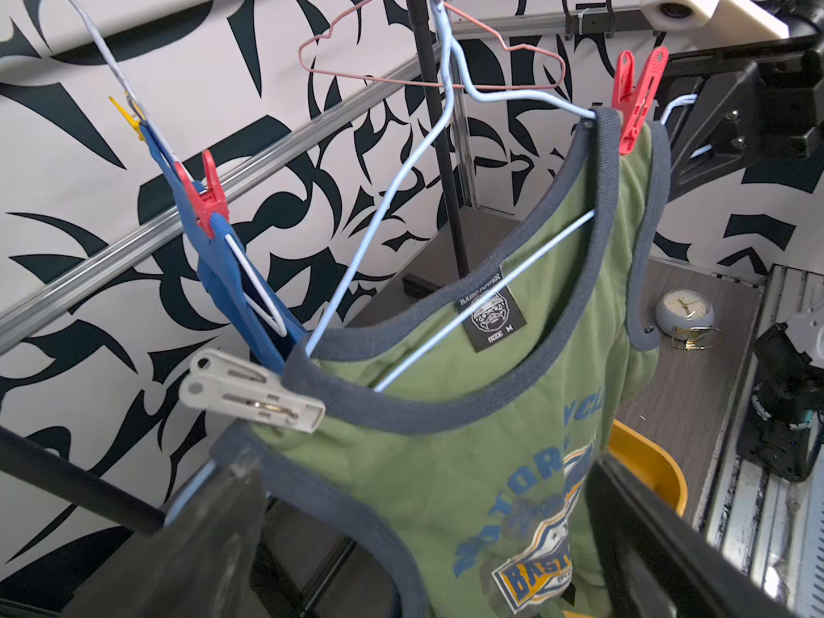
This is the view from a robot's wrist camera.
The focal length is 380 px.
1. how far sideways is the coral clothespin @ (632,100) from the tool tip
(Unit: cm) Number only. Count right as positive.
+12.8
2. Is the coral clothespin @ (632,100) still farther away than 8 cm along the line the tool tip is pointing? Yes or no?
Yes.
